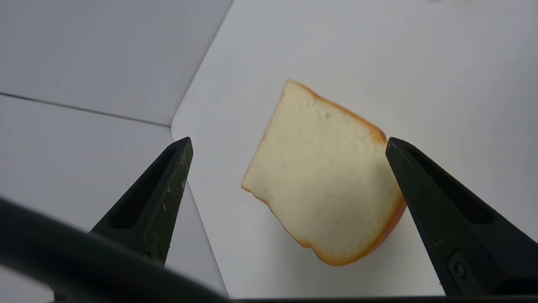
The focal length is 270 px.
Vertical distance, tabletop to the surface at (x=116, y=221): 22 centimetres
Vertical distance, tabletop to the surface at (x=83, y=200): 17 centimetres
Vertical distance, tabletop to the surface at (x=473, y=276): 16 centimetres
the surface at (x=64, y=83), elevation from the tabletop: 19 centimetres
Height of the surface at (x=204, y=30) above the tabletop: 2 centimetres
